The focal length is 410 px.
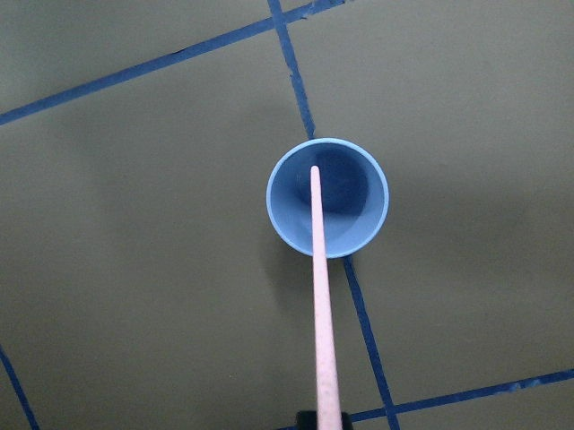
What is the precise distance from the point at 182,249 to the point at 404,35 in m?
0.29

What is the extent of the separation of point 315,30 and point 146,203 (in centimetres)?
22.7

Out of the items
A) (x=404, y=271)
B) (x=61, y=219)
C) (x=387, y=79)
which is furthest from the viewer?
(x=61, y=219)

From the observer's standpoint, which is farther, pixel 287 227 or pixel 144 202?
pixel 144 202

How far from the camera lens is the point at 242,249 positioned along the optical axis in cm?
40.8

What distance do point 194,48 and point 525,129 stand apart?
0.990 feet

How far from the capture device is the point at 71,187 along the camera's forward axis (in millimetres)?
414

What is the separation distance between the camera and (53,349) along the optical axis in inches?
17.79

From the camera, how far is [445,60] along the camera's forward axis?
14.04 inches

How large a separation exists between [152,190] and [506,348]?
0.38 m

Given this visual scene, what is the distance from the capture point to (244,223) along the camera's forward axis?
0.40 meters

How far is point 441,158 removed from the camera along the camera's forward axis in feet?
1.22

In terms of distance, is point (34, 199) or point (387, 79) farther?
point (34, 199)

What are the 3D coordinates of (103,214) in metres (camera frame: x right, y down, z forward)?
(-0.185, 0.001, 0.416)

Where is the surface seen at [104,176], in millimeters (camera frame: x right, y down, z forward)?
(-181, -37, 408)

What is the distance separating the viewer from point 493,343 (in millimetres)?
400

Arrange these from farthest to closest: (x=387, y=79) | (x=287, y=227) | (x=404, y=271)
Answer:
(x=404, y=271) → (x=387, y=79) → (x=287, y=227)

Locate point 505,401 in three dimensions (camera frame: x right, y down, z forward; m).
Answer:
(0.216, 0.187, 0.410)

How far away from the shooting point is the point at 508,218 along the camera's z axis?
37.6cm

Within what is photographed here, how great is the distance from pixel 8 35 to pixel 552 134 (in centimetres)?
50.6

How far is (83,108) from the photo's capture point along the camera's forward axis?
39.7 cm

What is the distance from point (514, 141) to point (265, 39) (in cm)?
23.7
